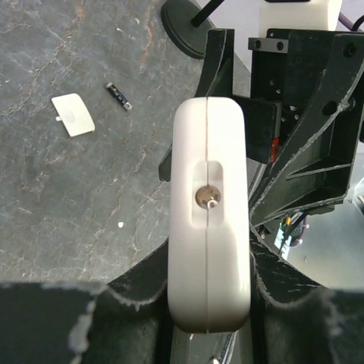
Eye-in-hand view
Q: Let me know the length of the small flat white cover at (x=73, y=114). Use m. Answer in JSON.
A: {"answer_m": 0.052}
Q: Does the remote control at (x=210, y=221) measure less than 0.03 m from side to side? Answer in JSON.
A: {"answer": true}
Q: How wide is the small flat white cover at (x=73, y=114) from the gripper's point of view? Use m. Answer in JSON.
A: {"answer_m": 0.037}
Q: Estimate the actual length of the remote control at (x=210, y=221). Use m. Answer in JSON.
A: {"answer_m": 0.052}
